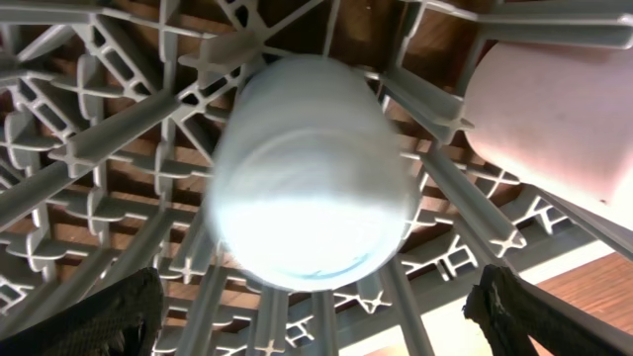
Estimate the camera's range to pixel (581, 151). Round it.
Roughly 10 centimetres from the viewpoint.

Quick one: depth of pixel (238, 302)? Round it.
About 24 centimetres from the camera.

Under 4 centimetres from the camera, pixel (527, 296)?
nope

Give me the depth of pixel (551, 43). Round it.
I'd say 12 centimetres.

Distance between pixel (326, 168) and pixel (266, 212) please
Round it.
Around 2 centimetres, point to point.

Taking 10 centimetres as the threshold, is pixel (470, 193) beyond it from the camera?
yep

